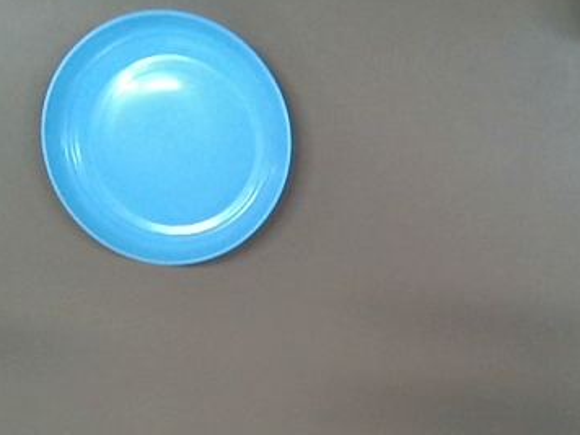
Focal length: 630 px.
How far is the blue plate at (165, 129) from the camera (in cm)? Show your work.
Actual span ≈ 20.0 cm
Edges: (166, 10), (166, 263)
Span in the image = 263 − 10 = 253 px
Depth = focal length × actual span / span in the image = 630 × 20.0 / 253 = 49.8 cm
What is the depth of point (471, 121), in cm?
52.9
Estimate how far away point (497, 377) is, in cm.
58.5
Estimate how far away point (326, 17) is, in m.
0.505
